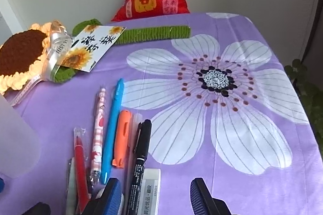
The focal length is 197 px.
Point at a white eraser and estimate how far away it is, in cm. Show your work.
Position in the image: (149, 204)
Endpoints: (138, 204), (158, 206)
Size in pixels = sqrt((158 - 138)^2 + (206 - 204)^2) = 20 px
Real size ≈ 1.6 cm
Depth = focal length * real size / size in pixels = 197 * 1.6 / 20 = 15.8 cm
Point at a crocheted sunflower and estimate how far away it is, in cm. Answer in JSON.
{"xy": [20, 58], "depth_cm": 27.3}
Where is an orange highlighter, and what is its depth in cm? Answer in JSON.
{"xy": [122, 137], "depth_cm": 19.8}
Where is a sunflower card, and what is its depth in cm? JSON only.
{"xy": [90, 48], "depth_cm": 28.2}
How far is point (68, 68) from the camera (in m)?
0.27
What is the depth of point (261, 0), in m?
0.45
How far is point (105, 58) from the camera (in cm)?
29.9
